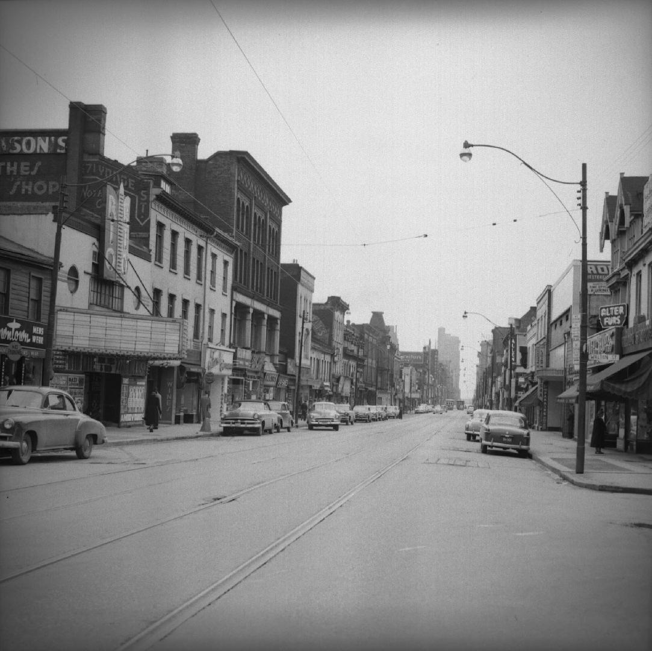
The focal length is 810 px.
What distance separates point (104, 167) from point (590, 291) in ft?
77.7

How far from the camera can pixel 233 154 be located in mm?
53031

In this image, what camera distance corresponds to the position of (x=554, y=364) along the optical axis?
56031 mm

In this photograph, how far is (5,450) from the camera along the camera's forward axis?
701 inches

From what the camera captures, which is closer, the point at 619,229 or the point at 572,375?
the point at 619,229

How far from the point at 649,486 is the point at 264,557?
38.7 feet

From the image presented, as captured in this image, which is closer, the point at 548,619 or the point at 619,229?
the point at 548,619

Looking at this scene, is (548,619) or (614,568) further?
(614,568)

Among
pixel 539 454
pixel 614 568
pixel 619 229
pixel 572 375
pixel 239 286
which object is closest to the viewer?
pixel 614 568

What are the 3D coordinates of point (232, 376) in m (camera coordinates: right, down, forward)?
(-6.09, 3.30, 52.34)

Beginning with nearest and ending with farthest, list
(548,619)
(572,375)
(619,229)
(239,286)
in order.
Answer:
(548,619)
(619,229)
(572,375)
(239,286)

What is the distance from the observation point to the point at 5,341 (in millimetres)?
26172

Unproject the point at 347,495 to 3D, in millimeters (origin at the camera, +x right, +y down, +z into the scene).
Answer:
(361, 2917, 13852)

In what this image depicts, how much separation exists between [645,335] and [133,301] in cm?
2197

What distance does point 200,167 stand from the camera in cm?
5350

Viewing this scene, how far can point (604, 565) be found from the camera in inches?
335

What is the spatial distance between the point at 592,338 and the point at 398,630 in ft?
100

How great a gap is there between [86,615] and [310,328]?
72491 millimetres

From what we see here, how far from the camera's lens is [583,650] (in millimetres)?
5648

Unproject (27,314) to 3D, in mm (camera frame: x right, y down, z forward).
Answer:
(-10327, -386, 27984)

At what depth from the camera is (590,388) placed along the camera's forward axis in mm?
27891

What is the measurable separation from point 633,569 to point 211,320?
136 ft

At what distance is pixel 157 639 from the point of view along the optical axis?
5629 millimetres
